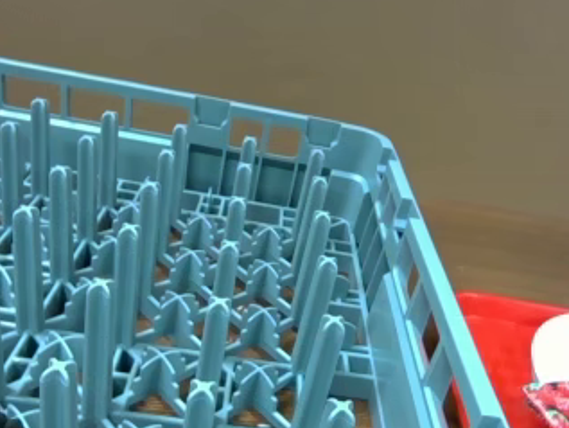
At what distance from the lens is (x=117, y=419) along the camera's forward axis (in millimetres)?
287

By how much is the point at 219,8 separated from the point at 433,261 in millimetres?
357

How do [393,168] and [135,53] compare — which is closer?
[393,168]

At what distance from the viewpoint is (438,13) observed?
0.561 m

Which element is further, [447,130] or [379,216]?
[447,130]

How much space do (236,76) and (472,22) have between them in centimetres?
23.7

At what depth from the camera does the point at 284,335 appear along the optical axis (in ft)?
1.282

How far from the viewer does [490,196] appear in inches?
25.68

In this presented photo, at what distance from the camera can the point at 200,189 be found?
51.3 cm

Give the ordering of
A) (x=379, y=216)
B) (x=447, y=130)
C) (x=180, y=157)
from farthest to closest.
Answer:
(x=447, y=130) > (x=180, y=157) > (x=379, y=216)

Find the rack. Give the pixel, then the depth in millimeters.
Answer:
[422,272], 311 millimeters

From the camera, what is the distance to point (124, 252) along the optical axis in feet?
1.026

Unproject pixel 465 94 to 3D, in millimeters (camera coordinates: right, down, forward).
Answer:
(187, -123, 598)

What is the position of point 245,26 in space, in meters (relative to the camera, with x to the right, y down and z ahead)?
(-0.037, -0.179, 0.565)

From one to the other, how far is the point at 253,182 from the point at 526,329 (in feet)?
0.831

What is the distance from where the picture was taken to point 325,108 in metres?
0.604

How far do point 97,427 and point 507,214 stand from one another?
50.8 centimetres

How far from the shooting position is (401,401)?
0.957ft
